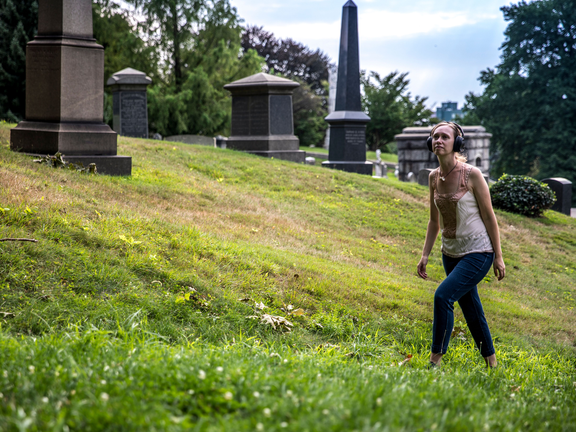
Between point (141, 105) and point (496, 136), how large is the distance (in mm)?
25553

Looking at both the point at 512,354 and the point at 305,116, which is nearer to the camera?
the point at 512,354

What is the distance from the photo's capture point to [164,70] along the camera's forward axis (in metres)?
26.4

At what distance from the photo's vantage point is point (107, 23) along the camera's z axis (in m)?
24.7

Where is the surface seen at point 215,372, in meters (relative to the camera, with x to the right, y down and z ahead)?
(-0.34, 0.72, 2.15)

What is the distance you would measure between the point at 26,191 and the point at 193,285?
2.34 metres

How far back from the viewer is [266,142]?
14162 mm

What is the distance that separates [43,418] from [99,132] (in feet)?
21.5

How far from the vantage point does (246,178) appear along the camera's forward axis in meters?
10.2

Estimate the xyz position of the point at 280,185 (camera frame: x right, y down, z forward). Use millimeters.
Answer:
(-173, -678, 10233)

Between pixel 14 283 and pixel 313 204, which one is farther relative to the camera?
pixel 313 204

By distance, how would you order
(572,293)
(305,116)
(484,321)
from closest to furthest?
(484,321)
(572,293)
(305,116)

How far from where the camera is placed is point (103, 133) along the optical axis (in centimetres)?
756

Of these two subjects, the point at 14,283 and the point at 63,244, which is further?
the point at 63,244

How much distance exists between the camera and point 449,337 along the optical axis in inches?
140

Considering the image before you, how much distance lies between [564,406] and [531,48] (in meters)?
35.5

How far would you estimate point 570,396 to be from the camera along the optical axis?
3142 millimetres

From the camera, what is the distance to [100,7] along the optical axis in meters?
25.2

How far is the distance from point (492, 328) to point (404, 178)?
15.0 m

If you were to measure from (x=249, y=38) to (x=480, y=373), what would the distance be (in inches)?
1738

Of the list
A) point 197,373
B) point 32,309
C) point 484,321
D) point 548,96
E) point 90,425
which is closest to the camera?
point 90,425

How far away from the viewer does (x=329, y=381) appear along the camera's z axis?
2344mm

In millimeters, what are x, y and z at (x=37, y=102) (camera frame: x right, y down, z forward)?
(-4051, -1831, 7474)
